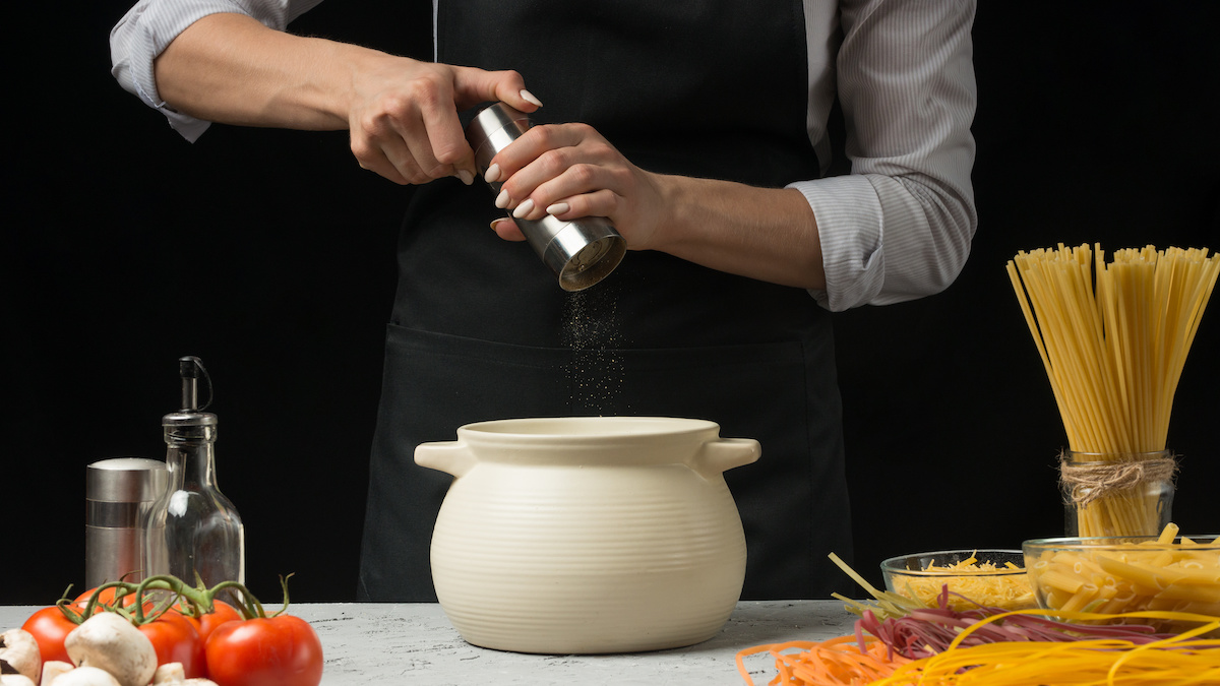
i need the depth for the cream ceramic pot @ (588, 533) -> 131.2 centimetres.
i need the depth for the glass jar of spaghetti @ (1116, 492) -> 133.1 centimetres.
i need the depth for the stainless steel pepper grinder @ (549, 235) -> 149.6 centimetres.
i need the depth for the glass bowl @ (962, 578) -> 134.8 centimetres.
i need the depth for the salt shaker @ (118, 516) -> 144.3 centimetres.
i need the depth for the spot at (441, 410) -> 180.9 centimetres.
